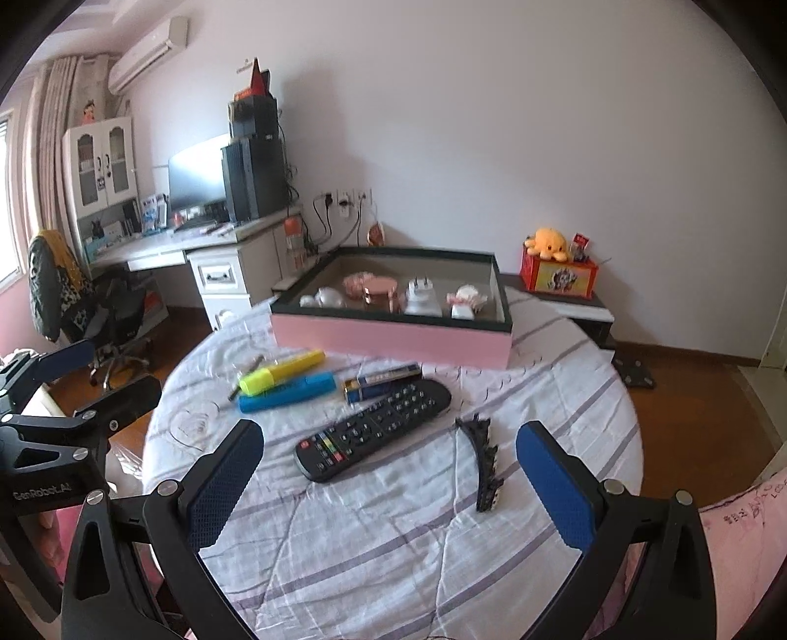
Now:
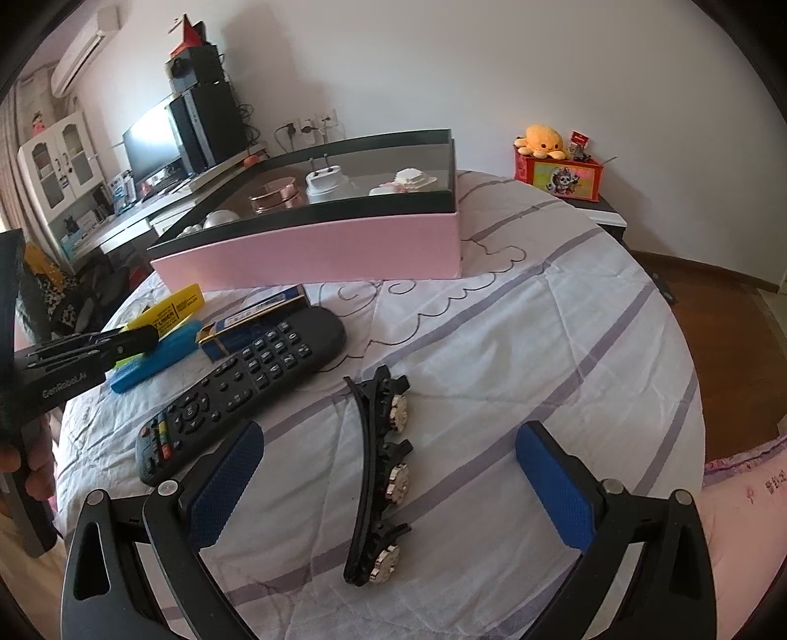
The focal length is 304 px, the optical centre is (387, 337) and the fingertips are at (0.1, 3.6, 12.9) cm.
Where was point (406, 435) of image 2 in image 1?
[493, 444]
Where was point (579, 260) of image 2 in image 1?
[572, 361]
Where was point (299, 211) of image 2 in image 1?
[412, 316]
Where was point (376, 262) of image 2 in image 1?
[459, 355]
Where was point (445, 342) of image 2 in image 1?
[503, 404]
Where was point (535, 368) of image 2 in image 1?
[548, 418]
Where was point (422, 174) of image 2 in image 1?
[478, 292]
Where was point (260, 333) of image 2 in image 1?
[391, 388]
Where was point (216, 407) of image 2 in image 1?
[377, 431]
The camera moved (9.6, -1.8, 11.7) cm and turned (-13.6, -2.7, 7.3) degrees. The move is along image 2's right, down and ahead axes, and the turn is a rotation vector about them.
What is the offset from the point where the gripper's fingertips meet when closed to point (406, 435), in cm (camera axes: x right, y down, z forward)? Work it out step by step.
Match in image 1: (493, 444)
Lens distortion: too large to triangulate
Depth by eye: about 11.8 cm
Right of the camera = (x - centre x) * depth / focal length = (406 - 387) * 11.8 / 304 = 0.7 cm
Down from the camera = (y - centre y) * depth / focal length = (435 - 337) * 11.8 / 304 = 3.8 cm
From the fingertips = (right, down, depth) - fingertips = (0.7, 3.8, 11.8) - (0.1, 3.6, 12.9) = (0.6, 0.2, -1.1) cm
Between the fingers? yes
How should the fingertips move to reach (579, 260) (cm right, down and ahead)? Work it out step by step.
Match in image 1: (572, 361)
Lens distortion: too large to triangulate
Depth by eye: about 17.6 cm
Right of the camera: about 13.4 cm
Down from the camera: about -5.4 cm
From the fingertips = (right, down, depth) - fingertips = (13.4, -5.4, 17.6) - (0.1, 3.6, 12.9) = (13.3, -9.0, 4.7) cm
Between the fingers? no
